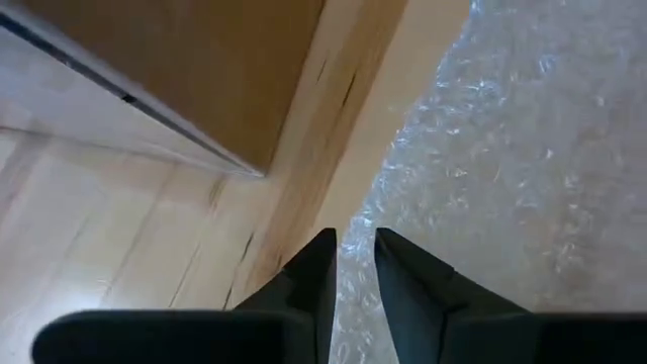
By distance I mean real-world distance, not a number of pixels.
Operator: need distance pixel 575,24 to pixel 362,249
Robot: ~6 inches
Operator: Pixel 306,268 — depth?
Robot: ~3 inches
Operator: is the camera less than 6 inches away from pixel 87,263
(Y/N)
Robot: N
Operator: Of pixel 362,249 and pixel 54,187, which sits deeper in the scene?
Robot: Pixel 54,187
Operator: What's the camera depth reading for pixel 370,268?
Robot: ~6 inches
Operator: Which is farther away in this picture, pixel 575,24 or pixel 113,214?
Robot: Pixel 113,214
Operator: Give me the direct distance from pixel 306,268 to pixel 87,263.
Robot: ~7 inches
